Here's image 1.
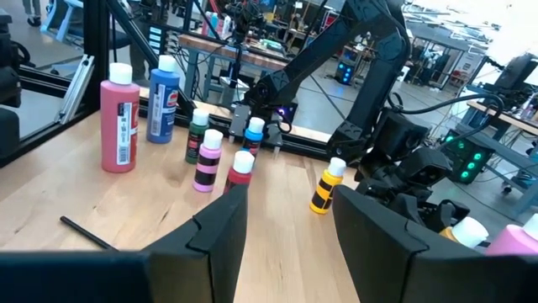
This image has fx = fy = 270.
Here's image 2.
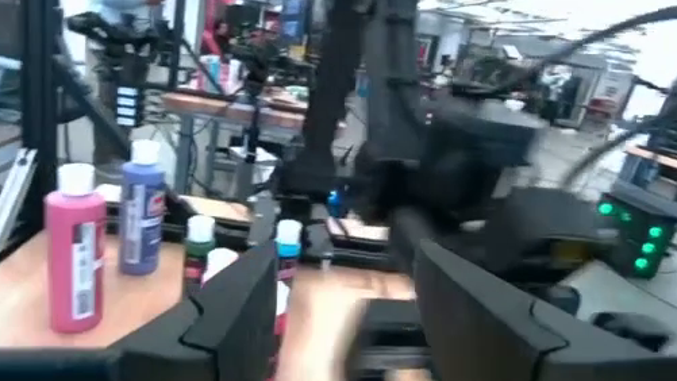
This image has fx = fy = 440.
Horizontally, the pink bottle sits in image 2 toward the left.
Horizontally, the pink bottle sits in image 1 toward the left.
